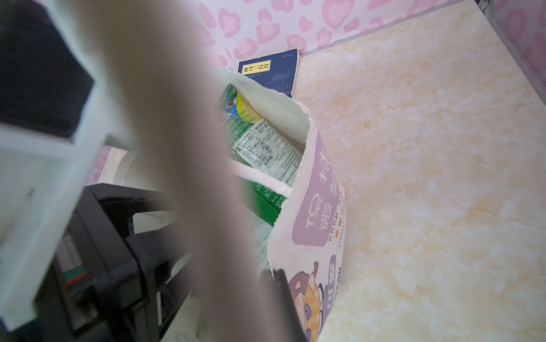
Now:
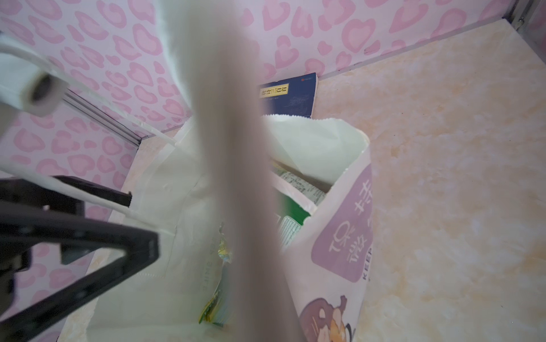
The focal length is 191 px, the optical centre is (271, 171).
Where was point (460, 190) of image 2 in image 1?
[421, 157]
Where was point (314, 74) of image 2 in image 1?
[295, 51]
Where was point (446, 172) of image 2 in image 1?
[411, 141]
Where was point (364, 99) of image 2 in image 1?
[342, 75]
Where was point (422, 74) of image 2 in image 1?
[396, 51]
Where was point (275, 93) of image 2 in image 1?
[257, 70]
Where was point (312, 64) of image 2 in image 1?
[294, 41]
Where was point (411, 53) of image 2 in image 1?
[388, 30]
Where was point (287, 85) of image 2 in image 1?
[269, 61]
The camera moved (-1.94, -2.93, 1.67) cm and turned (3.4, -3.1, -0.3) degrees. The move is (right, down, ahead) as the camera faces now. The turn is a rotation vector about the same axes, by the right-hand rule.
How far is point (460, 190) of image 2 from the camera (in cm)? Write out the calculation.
Match in image 1: (421, 157)
Lens distortion: small
Corrected for the turn = (421, 157) rotated by (-3.4, 3.1, 0.3) degrees = (438, 169)
Disparity in x = 438 - 460 = -22 px
Pixels from centre = 438 - 271 = 167 px
Depth = (focal length * move right - pixels from centre * move ahead) / disparity = (191 * (-1.94) - 167 * 1.67) / (-22) = (-370.54 - 278.89) / (-22) = -649.43 / (-22) = 29.5 cm
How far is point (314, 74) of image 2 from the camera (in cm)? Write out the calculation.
Match in image 1: (295, 51)
Lens distortion: small, but non-square pixels can throw off triangulation
Depth by eye ≈ 49.7 cm
